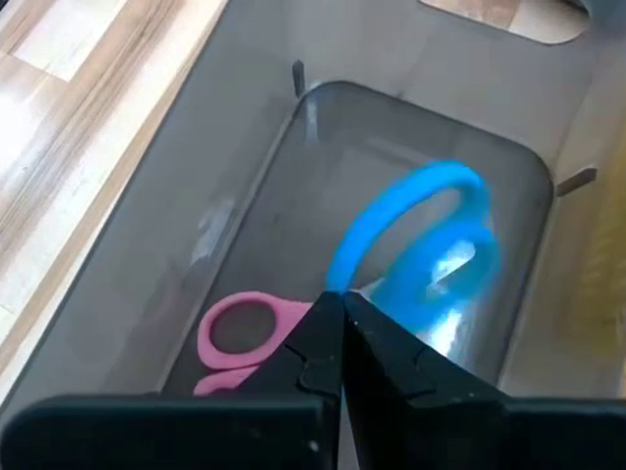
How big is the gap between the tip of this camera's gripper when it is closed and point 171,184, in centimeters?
6.7

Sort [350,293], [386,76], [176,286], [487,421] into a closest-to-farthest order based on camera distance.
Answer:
[487,421]
[350,293]
[176,286]
[386,76]

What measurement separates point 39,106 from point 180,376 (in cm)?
14.2

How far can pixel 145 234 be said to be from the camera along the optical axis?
0.130 metres

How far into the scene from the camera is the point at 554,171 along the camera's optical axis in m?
0.187

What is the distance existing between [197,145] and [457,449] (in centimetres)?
11.9

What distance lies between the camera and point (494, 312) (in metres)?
0.174

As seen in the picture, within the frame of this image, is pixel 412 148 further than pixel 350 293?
Yes

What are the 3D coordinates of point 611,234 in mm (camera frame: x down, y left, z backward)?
(0, -104, -149)

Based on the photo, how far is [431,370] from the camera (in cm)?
6.6

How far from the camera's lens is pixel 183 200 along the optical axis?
0.492 ft

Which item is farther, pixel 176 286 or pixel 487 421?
pixel 176 286

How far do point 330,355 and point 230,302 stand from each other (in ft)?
0.315

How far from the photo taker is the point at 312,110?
0.195 meters

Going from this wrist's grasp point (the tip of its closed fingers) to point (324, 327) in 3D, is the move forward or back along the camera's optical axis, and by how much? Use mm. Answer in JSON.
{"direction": "back", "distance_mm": 27}

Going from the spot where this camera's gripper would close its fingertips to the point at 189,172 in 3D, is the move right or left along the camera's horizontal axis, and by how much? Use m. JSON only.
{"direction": "left", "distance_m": 0.050}

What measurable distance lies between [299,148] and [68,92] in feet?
0.373

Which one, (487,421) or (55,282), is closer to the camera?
(487,421)

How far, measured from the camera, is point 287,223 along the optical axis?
0.182 meters

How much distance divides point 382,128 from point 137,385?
0.486 ft

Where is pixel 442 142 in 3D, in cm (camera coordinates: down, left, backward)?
(-4.1, -5.8, -19.2)

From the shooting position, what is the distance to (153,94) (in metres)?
0.197

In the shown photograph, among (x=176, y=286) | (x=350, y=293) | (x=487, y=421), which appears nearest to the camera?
(x=487, y=421)

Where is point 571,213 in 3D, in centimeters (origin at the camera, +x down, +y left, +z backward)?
(-0.9, -10.6, -17.5)

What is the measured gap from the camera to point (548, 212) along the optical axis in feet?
0.605

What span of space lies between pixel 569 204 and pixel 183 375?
172 millimetres

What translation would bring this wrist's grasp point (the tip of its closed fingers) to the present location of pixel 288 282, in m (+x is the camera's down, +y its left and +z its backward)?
(0.001, 0.018, -0.067)
